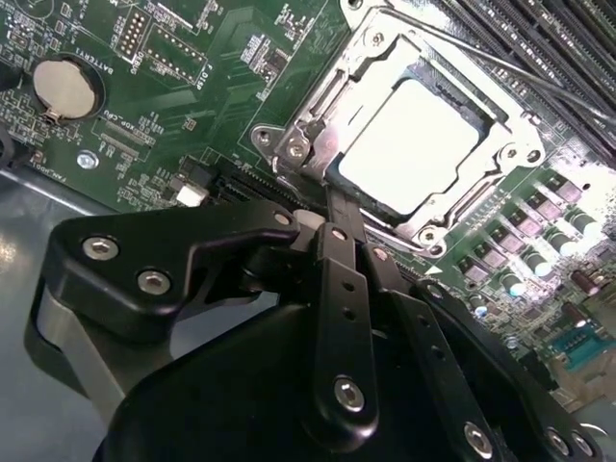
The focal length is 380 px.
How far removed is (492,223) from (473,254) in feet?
0.059

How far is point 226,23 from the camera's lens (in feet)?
0.420

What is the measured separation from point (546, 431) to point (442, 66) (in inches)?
4.47

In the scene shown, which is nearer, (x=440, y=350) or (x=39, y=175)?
(x=440, y=350)

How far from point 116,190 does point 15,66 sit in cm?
5.3

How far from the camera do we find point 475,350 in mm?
99

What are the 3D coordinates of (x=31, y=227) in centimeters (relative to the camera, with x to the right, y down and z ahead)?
(-11.3, -0.1, 15.5)

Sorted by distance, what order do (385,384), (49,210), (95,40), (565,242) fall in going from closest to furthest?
(385,384), (95,40), (49,210), (565,242)

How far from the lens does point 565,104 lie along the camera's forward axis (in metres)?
0.143

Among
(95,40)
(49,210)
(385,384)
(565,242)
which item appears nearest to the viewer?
(385,384)

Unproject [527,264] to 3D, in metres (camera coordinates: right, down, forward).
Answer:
(0.107, 0.017, 0.182)

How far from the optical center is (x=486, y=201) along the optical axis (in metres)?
0.168

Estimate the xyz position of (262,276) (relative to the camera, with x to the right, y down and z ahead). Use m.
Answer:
(-0.013, 0.014, 0.108)

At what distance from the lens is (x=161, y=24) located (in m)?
0.127

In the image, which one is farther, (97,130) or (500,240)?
(500,240)

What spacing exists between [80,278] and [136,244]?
13 mm

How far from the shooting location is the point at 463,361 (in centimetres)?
10.1

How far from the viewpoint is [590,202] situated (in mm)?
170

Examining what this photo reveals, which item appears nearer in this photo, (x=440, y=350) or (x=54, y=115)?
(x=440, y=350)

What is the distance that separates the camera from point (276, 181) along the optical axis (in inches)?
6.19

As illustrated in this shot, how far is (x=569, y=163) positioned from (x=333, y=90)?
0.348 ft

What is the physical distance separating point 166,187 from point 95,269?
3.79 inches

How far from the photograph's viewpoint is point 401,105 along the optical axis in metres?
0.136
